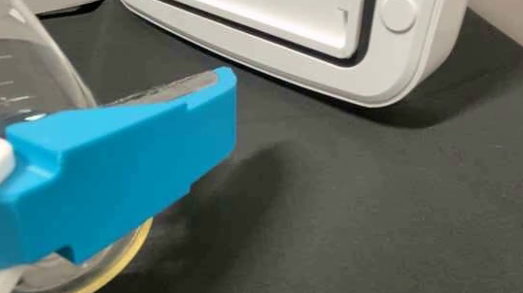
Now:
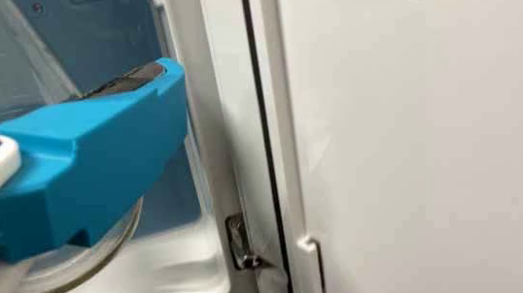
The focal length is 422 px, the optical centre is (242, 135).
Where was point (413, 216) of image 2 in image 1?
out of view
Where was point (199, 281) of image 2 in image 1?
out of view
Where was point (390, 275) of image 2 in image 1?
out of view
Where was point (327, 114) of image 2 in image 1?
out of view
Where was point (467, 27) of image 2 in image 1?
out of view
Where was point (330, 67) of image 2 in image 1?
out of view
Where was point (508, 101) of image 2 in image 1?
out of view
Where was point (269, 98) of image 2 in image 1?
out of view
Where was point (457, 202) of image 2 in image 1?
out of view
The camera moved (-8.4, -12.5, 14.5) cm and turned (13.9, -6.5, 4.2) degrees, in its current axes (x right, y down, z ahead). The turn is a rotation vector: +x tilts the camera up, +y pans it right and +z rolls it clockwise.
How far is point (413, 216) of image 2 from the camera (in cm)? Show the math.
In image 1: out of view, so can't triangulate
Estimated depth: about 13.4 cm
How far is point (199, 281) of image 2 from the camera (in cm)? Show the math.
In image 1: out of view, so can't triangulate
Estimated depth: about 25.2 cm
